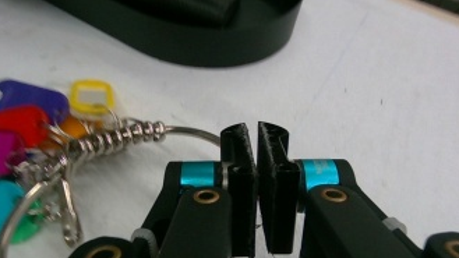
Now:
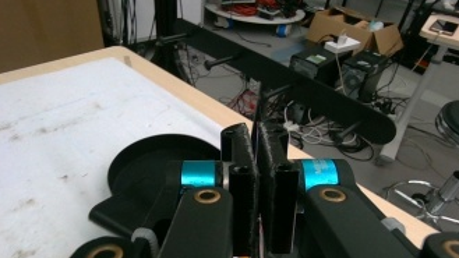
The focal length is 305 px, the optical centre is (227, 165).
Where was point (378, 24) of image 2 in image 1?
out of view
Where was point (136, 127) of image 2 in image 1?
out of view
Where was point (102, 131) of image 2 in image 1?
out of view
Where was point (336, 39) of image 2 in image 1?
out of view
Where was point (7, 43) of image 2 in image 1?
out of view
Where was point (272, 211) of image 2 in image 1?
on the gripper
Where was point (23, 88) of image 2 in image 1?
out of view
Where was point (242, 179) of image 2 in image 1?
on the gripper
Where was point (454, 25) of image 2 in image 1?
out of view
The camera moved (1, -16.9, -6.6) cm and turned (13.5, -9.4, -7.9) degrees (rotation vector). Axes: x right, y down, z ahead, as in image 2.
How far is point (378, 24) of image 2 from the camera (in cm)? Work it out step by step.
Match in image 1: out of view, so can't triangulate
Depth: about 225.6 cm
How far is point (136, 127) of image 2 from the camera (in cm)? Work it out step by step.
Match in image 1: out of view, so can't triangulate
Depth: about 49.6 cm
